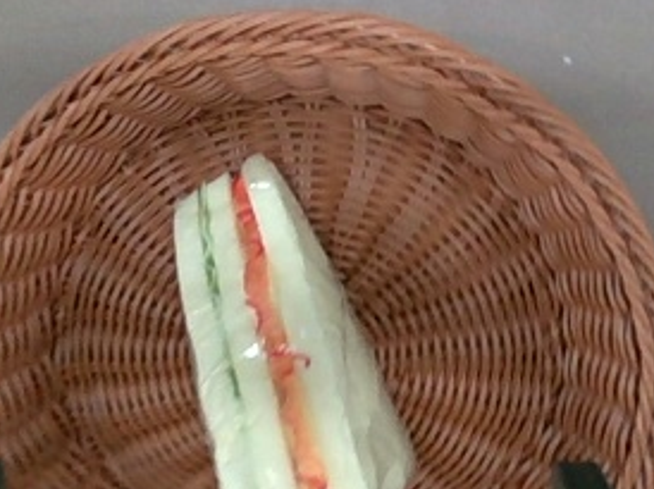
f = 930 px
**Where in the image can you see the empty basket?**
Empty basket not found

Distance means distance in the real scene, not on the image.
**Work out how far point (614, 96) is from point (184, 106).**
Approximately 0.176 metres

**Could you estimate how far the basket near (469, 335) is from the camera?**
Approximately 0.397 metres

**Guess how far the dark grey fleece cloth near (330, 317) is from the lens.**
Not in frame

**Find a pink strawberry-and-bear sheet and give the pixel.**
No pink strawberry-and-bear sheet in this image

